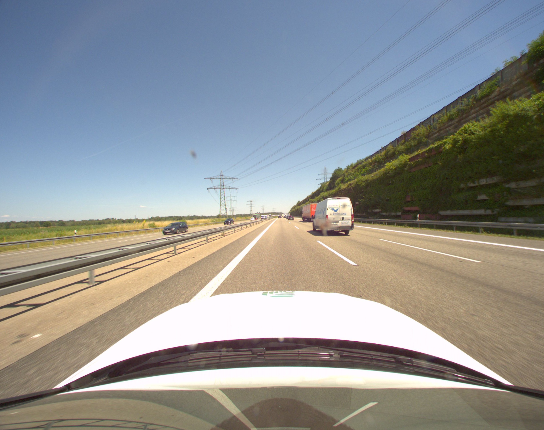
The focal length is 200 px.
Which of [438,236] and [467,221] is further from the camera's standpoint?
[467,221]

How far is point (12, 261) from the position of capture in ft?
34.8

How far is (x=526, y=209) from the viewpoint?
549 inches

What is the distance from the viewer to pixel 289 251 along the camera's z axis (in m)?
8.63

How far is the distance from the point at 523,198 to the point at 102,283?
23.0 metres

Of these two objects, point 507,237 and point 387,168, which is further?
point 387,168

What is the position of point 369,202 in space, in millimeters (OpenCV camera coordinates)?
(16859, -2032, 36830)

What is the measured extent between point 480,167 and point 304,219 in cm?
3855

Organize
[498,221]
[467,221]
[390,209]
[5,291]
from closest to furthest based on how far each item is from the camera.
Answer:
[5,291] → [498,221] → [467,221] → [390,209]

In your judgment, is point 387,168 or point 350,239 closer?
point 350,239

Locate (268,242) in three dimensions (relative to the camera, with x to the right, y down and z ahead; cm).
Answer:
(-41, 164, 1193)

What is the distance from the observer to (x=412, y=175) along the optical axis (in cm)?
2582

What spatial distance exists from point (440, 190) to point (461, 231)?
27.4 ft

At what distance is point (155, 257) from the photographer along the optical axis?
27.3 feet

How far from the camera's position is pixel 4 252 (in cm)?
1628

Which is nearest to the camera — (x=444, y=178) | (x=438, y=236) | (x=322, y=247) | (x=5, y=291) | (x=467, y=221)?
(x=5, y=291)

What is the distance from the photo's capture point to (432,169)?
22.5 metres

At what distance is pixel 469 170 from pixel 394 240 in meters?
13.5

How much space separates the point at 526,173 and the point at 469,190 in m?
4.87

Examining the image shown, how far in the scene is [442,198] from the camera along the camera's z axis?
2071cm

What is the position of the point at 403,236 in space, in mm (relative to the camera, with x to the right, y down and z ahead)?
(8224, 1453, 13095)

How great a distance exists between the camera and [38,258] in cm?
1081

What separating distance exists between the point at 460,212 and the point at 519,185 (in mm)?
4747
